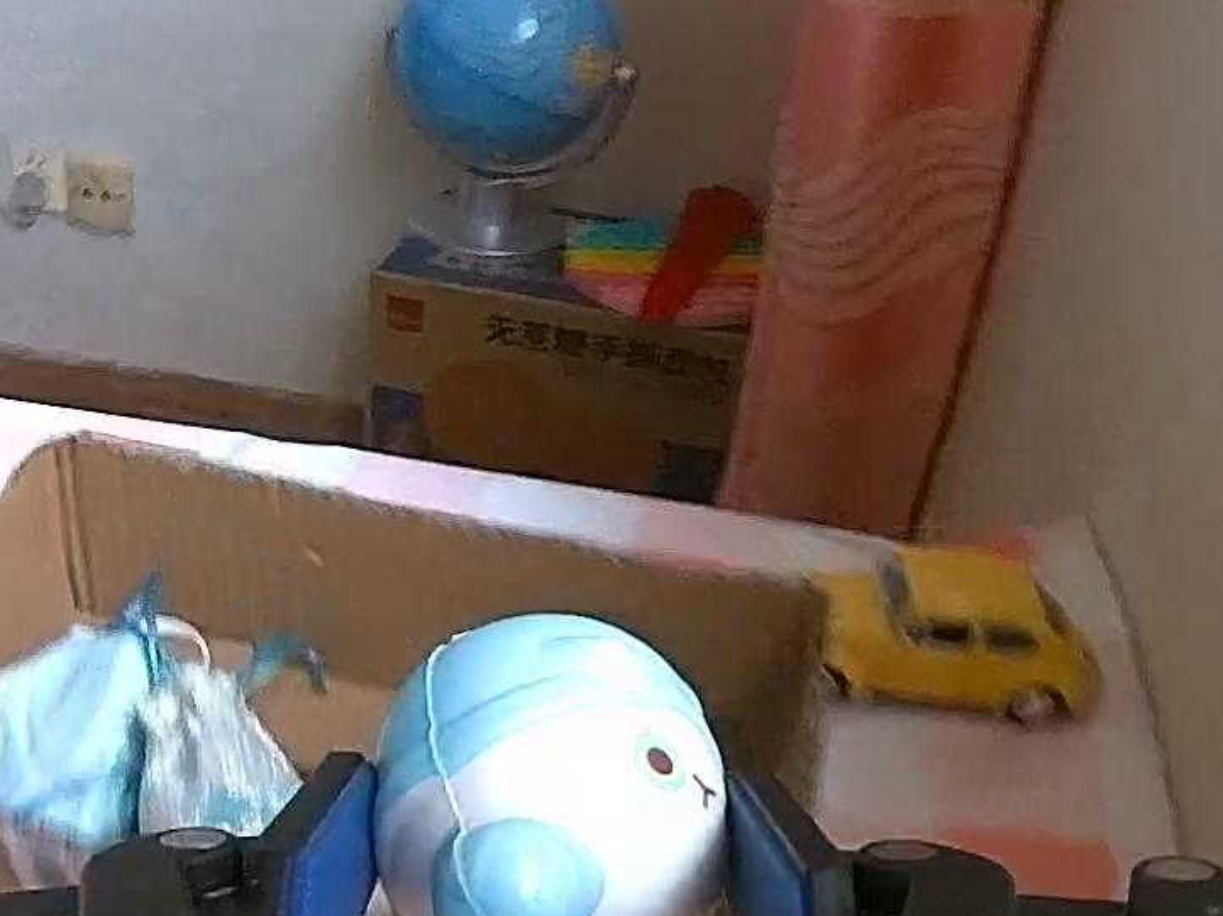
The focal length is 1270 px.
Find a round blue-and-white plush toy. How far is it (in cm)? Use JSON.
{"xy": [554, 784], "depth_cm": 12.4}
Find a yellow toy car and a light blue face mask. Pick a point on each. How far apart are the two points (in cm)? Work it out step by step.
Yellow toy car: at (968, 632), depth ≈ 38.3 cm
Light blue face mask: at (102, 739), depth ≈ 29.9 cm
Difference in the image plane ≈ 24.5 cm
Depth difference = 38.3 - 29.9 = 8.4 cm
Total distance = sqrt(difference in the image plane^2 + depth difference^2) = sqrt(24.5^2 + 8.4^2) = 25.9 cm
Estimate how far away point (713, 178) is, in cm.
120.8
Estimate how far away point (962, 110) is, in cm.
73.8
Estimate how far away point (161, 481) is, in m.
0.354
